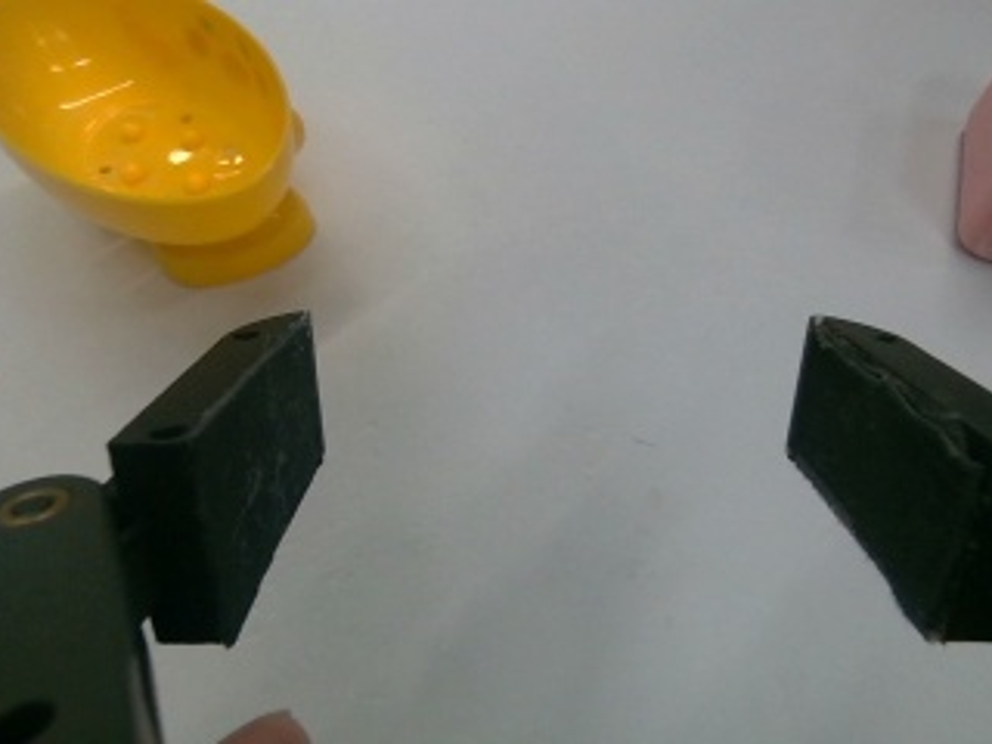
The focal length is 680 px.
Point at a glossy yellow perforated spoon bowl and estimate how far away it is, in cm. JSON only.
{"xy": [125, 88], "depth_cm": 22.6}
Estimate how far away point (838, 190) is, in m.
0.245
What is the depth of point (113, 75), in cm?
22.5
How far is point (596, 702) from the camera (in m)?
0.155
